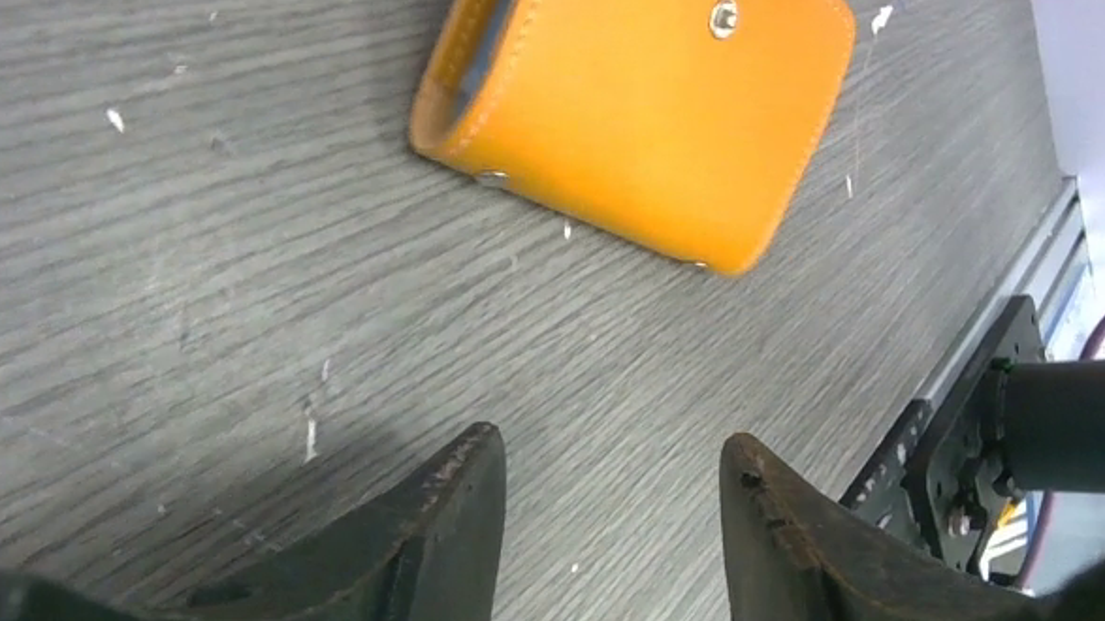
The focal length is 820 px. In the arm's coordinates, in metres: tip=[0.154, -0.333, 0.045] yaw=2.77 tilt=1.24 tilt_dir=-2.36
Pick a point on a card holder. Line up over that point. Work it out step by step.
Card holder: at (642, 55)
Going straight down, the gripper lands at: (493, 454)
Error right in the picture ≈ 0.006 m
Error up in the picture ≈ 0.080 m
Picture right, in the arm's axes = (cos(yaw), sin(yaw)) = (cos(2.77), sin(2.77)) = (-0.932, 0.363)
Picture up, in the arm's axes = (-sin(yaw), cos(yaw)) = (-0.363, -0.932)
Move = error right × picture right + error up × picture up = 0.006 × (-0.932, 0.363) + 0.080 × (-0.363, -0.932) = (-0.035, -0.072) m
Target = tip + move = (0.154, -0.333) + (-0.035, -0.072) = (0.119, -0.405) m
Length of the move = √((-0.035)² + (-0.072)²) = 0.080 m
Lined up already (within 0.02 m)? 0.080 ≥ 0.02, so no
